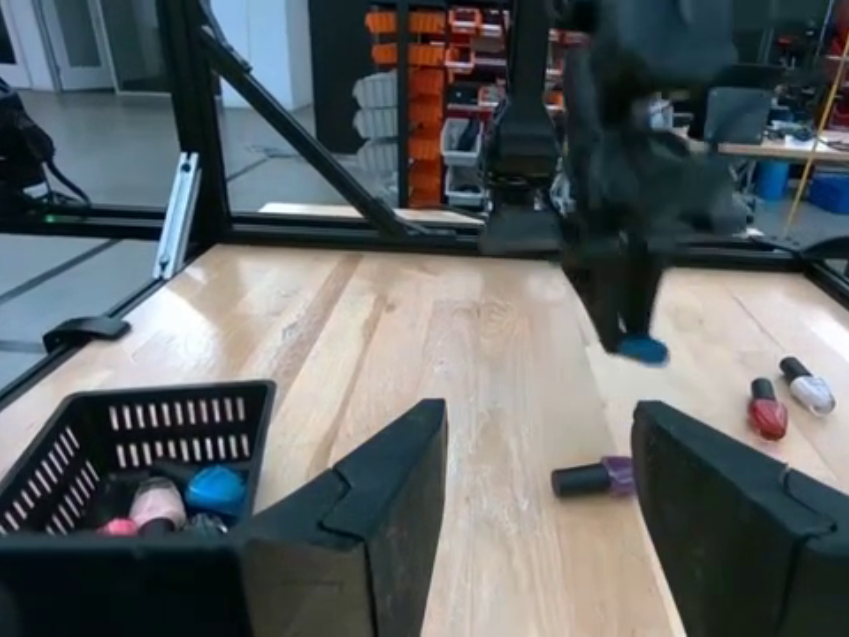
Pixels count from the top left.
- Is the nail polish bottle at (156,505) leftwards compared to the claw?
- Yes.
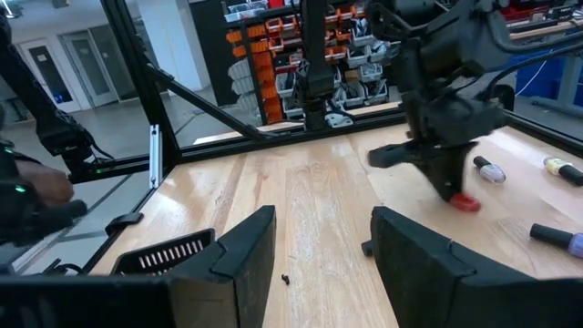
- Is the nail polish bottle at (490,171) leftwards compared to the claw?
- No.
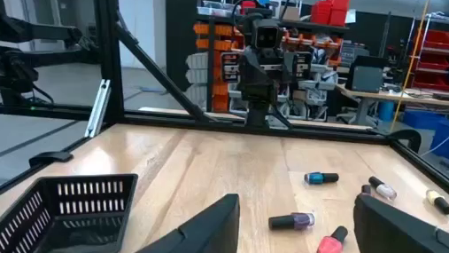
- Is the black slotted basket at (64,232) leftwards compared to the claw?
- Yes.
